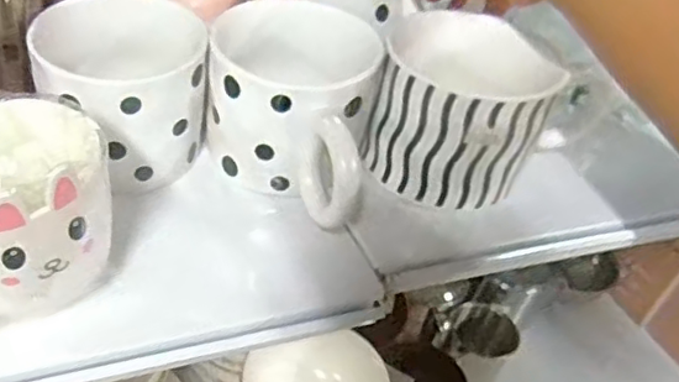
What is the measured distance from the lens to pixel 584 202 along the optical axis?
18.26 inches

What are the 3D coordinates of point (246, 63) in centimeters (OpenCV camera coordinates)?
(-6.1, -8.1, 44.2)

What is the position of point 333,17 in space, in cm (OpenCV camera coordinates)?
(-0.6, -10.5, 43.8)

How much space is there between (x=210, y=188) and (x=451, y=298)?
47.1cm

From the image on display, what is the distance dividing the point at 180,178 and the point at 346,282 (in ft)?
0.379

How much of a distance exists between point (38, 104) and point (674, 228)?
0.353 m

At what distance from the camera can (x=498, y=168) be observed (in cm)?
41.4

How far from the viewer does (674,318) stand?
911 millimetres

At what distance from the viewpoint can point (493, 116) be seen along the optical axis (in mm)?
384

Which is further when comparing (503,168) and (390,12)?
(390,12)

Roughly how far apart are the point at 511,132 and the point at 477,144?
0.062 ft

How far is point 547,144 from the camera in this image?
1.578ft

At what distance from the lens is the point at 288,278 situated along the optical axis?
14.96 inches

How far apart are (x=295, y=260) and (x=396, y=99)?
10.5 cm

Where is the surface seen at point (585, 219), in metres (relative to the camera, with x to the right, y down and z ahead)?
(0.143, 0.018, 0.455)

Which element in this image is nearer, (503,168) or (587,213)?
(503,168)

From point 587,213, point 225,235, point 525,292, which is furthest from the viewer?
point 525,292

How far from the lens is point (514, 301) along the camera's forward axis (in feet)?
2.770

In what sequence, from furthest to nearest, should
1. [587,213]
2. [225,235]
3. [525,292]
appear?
[525,292] > [587,213] > [225,235]

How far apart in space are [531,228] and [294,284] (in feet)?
0.562

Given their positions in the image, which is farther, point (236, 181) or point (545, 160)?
point (545, 160)

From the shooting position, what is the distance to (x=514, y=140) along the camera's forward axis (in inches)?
15.81

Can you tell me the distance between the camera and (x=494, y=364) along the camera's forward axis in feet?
2.636
